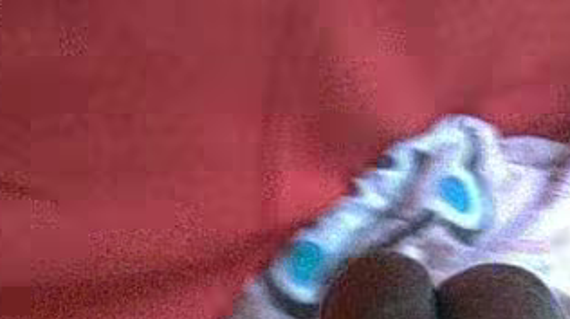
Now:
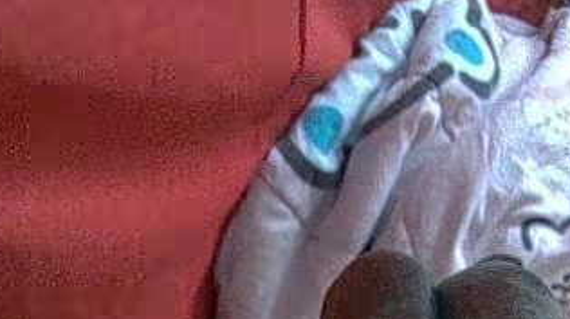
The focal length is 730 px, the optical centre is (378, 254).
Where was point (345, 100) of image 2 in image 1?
[328, 236]
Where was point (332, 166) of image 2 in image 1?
[309, 297]
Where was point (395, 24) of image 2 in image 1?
[391, 164]
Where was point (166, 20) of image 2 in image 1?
[112, 219]
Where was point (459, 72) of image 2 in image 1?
[442, 220]
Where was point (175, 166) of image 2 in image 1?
out of view
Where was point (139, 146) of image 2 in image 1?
[87, 312]
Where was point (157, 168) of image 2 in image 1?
out of view
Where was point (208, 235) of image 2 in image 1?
out of view
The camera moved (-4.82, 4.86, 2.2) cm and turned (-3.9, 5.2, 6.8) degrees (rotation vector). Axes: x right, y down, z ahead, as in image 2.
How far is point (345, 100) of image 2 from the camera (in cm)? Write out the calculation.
In image 1: (328, 236)
Lens distortion: small
With the camera's turn undone = (328, 236) rotated by (3.9, -5.2, -6.8) degrees = (256, 196)
Shift in y = 196 - 100 = 96 px
Pixels from centre = 196 - 254 = -58 px
Depth = (focal length × move down - pixels from centre × move ahead) / shift = (730 × 4.86 - (-58) × 2.2) / 96 = (3547.8 - (-127.6)) / 96 = 3675.4 / 96 = 38.3 cm
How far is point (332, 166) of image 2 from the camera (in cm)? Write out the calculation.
In image 1: (309, 297)
Lens distortion: small
With the camera's turn undone = (309, 297) rotated by (3.9, -5.2, -6.8) degrees = (244, 259)
Shift in y = 259 - 166 = 93 px
Pixels from centre = 259 - 254 = 5 px
Depth = (focal length × move down - pixels from centre × move ahead) / shift = (730 × 4.86 - 5 × 2.2) / 93 = (3547.8 - 11) / 93 = 3536.8 / 93 = 38.0 cm
